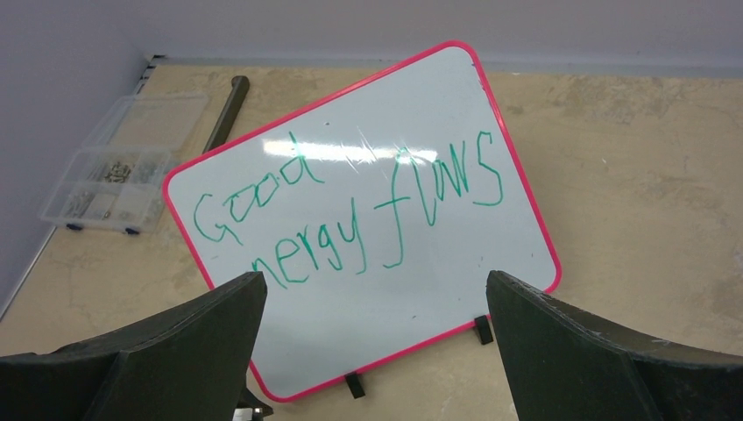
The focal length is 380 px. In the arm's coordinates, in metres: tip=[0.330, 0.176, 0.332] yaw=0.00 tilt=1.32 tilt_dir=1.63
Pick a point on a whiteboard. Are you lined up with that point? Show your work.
Whiteboard: pixel (364, 201)
Going straight down, the gripper lands at: (440, 374)
Gap right in the picture ≈ -0.055 m
Gap up in the picture ≈ 0.153 m
Picture right, in the arm's axes = (cos(yaw), sin(yaw)) = (cos(0.00), sin(0.00)) = (1.000, 0.000)
Picture up, in the arm's axes = (-sin(yaw), cos(yaw)) = (0.000, 1.000)
Move = gap right * picture right + gap up * picture up = -0.055 * (1.000, 0.000) + 0.153 * (0.000, 1.000) = (-0.055, 0.153) m
New position = tip + move = (0.330, 0.176) + (-0.055, 0.153) = (0.275, 0.329) m
Distance to move = sqrt((-0.055)^2 + 0.153^2) = 0.163 m
Lined up (within 0.02 m)? 0.163 >= 0.02, so no
